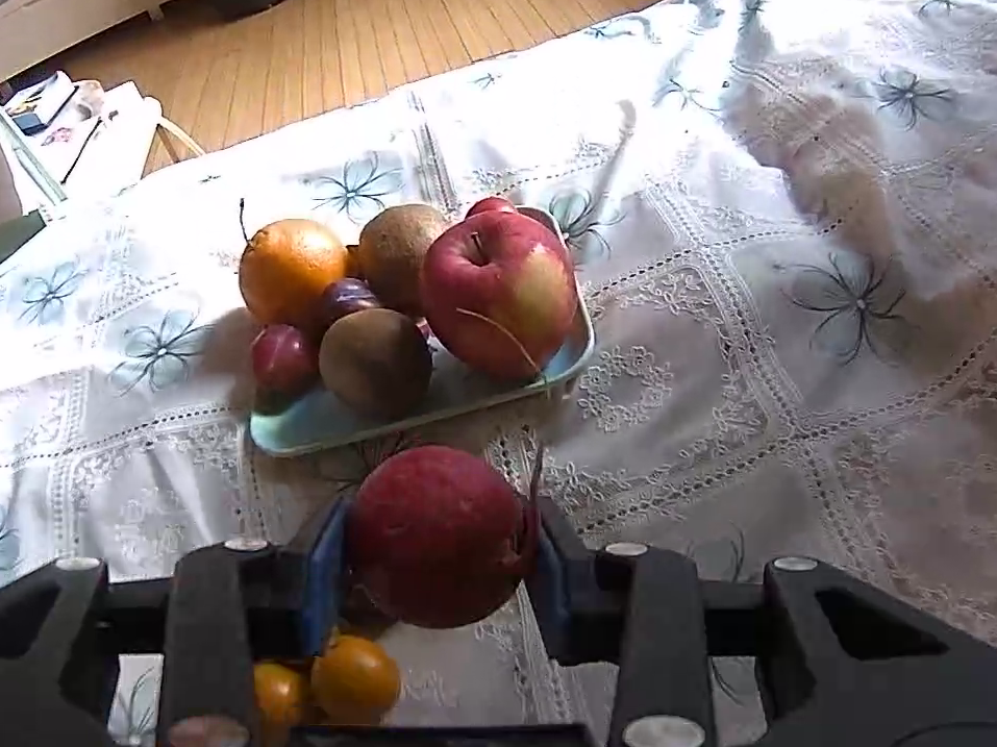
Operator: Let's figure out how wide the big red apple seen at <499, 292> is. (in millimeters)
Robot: ~76mm
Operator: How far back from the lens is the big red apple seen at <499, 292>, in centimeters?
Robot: ~34.6cm
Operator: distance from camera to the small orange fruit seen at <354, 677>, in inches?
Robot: ~11.7in
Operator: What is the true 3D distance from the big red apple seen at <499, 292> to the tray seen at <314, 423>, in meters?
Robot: ~0.134m
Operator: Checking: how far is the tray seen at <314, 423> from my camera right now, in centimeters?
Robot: ~41.3cm
